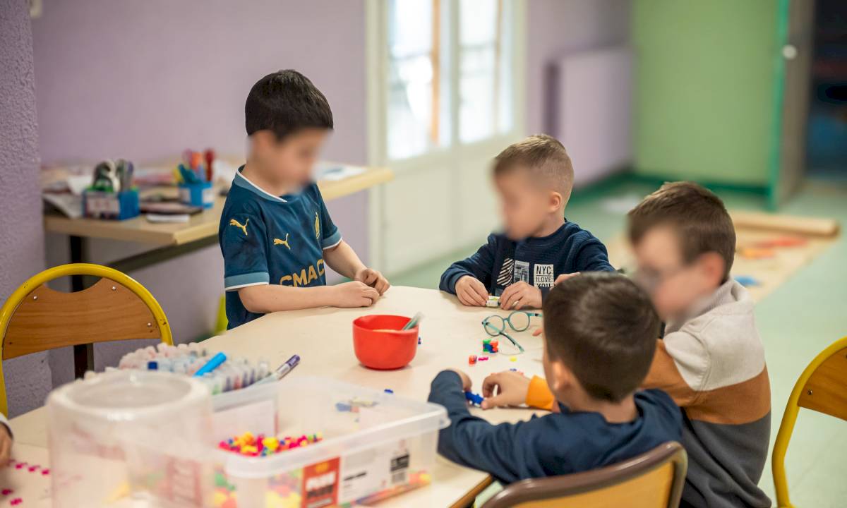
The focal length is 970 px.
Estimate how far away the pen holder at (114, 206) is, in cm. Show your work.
Endpoints: (81, 205), (139, 204)
True size ~ 15.3 cm
Size in pixels = sqrt((139 - 81)**2 + (205 - 204)**2) = 58 px
Distance from the camera = focal length * true size / size in pixels = 970 * 15.3 / 58 = 255.9 cm
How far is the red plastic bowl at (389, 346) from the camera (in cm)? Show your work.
Endpoints: (352, 339), (418, 339)
True size ~ 10.5 cm
Size in pixels = 418 - 352 = 66 px
Distance from the camera = focal length * true size / size in pixels = 970 * 10.5 / 66 = 154.3 cm
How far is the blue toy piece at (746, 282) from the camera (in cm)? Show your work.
Endpoints: (735, 280), (758, 280)
True size ~ 9.6 cm
Size in pixels = 758 - 735 = 23 px
Distance from the camera = focal length * true size / size in pixels = 970 * 9.6 / 23 = 404.9 cm
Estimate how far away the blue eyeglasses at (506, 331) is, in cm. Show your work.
Endpoints: (481, 324), (539, 324)
True size ~ 10.9 cm
Size in pixels = 539 - 481 = 58 px
Distance from the camera = focal length * true size / size in pixels = 970 * 10.9 / 58 = 182.3 cm
